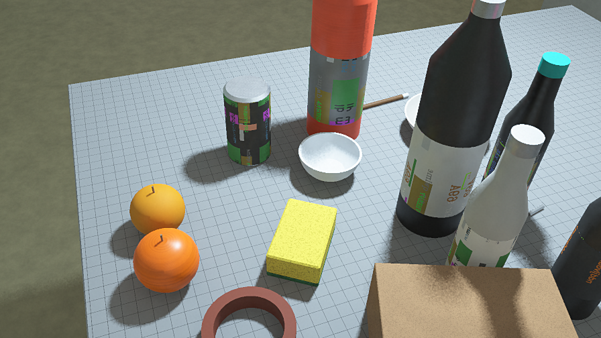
Q1. Say how much deeper the sponge at (301, 242) sits than the bottle at (498, 205). Answer in m. Reply in plain English.
A1. Something like 0.110 m.

Q2. is the camera less than 1.8 m away from the bowl at (329, 155)
Return a boolean.
A2. true

Q3. Which object, the spot at pixel (301, 86) or the can at (247, 119), has more distance to the camera? Reply in plain English.
A3. The spot at pixel (301, 86) sits farther back.

Q4. Would the spot at pixel (439, 292) be more than 0.7 m from the camera in this shot? Return a boolean.
A4. false

Q5. Which is nearer to the camera, would you say: the spot at pixel (227, 108) or the spot at pixel (544, 117)? Reply in plain English.
A5. Pretty sure it's the spot at pixel (544, 117).

Q6. From the camera's point of view, is the spot at pixel (438, 235) or the spot at pixel (554, 137) farther away? Reply in plain English.
A6. My answer is the spot at pixel (554, 137).

Q7. Distance of the spot at pixel (423, 258) from the lens? Answer in m. Reply in plain English.
A7. I'd estimate 0.653 m.

